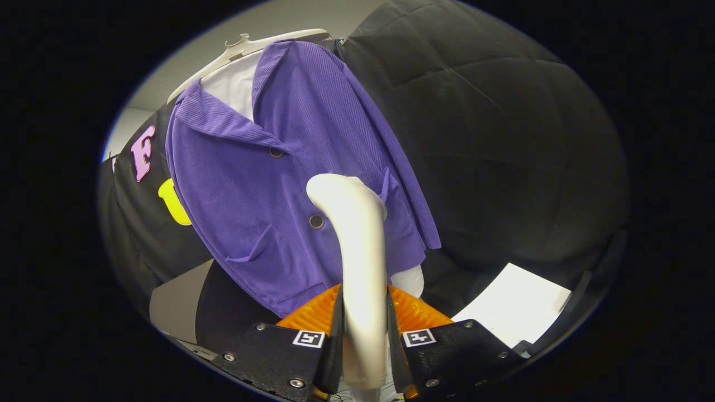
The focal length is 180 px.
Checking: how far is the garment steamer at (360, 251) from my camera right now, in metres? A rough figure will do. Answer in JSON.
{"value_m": 0.12}
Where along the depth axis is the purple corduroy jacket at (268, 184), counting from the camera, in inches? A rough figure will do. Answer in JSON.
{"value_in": 9}
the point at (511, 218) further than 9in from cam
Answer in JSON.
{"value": true}
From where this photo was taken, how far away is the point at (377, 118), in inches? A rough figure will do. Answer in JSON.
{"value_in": 10}
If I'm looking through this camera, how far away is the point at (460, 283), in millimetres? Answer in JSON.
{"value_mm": 860}
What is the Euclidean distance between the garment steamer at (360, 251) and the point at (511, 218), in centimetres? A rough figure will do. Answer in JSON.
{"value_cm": 67}
